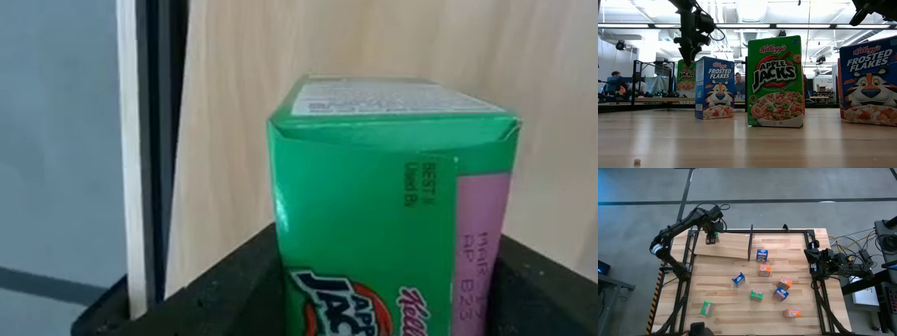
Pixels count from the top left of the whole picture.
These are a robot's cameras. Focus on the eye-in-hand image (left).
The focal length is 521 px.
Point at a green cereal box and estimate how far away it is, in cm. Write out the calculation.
Location: (395, 207)
Endpoints: (281, 256), (496, 256)
Size in pixels = 496 - 281 = 215 px
True size ≈ 3.5 cm
Depth = focal length × true size / size in pixels = 521 × 3.5 / 215 = 8.5 cm
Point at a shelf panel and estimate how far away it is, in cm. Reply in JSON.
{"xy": [584, 51], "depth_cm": 20.7}
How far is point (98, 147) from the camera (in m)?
1.23
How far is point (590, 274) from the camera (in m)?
0.28
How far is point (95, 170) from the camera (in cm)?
124.7
